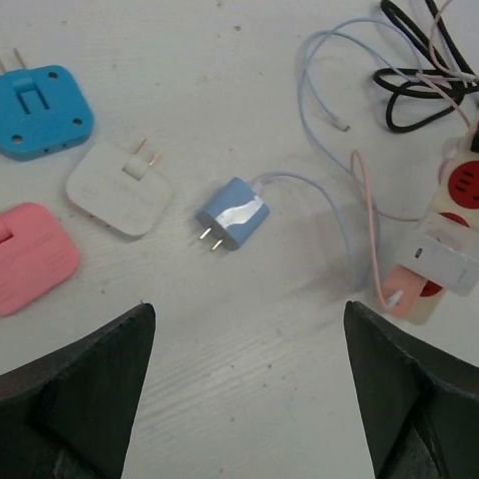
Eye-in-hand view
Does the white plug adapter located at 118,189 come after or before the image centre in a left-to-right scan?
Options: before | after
before
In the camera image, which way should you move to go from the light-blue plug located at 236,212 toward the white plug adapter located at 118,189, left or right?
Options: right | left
left
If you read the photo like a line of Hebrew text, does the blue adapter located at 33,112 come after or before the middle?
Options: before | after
after
